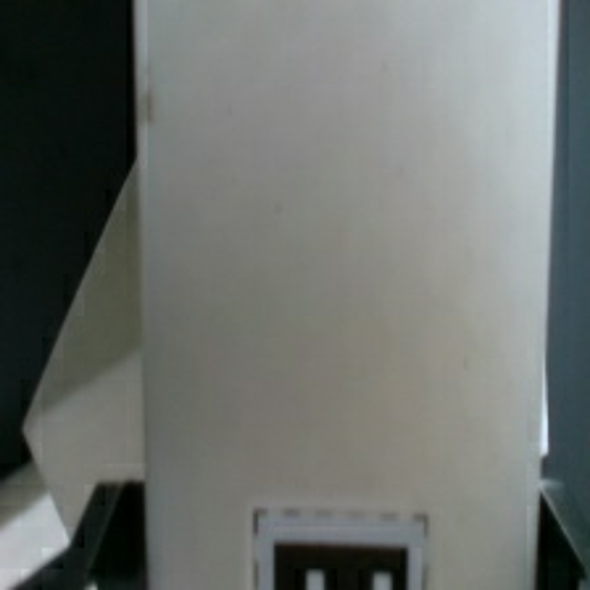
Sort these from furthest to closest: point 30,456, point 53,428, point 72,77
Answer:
point 30,456 > point 72,77 > point 53,428

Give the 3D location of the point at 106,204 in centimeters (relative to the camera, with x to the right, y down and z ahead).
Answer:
(-9.9, -2.5, 21.5)

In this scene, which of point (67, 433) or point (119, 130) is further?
point (119, 130)

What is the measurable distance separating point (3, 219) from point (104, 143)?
2.19 inches

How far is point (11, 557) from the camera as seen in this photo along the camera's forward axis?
0.223m

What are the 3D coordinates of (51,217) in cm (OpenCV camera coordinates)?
(-12.6, -2.1, 21.3)

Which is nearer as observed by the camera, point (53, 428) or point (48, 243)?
point (53, 428)

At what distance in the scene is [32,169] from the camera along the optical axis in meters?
0.207

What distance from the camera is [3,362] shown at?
226 mm

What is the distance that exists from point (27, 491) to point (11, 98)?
117 mm

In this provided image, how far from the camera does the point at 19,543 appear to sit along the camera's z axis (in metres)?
0.222

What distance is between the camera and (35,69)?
19.7 centimetres

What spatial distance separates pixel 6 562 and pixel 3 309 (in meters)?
0.077

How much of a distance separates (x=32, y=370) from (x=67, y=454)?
14.7cm

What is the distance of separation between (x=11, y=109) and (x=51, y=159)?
21 millimetres

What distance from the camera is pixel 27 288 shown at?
219 mm

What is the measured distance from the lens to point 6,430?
0.234 metres

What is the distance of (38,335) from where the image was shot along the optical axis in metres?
0.225

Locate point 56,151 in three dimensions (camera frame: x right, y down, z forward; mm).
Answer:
(-120, -39, 206)

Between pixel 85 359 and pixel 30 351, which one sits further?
pixel 30 351

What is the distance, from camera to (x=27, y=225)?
212 millimetres

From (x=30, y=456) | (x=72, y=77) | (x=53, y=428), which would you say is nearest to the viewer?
(x=53, y=428)

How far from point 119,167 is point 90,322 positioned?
0.097 metres
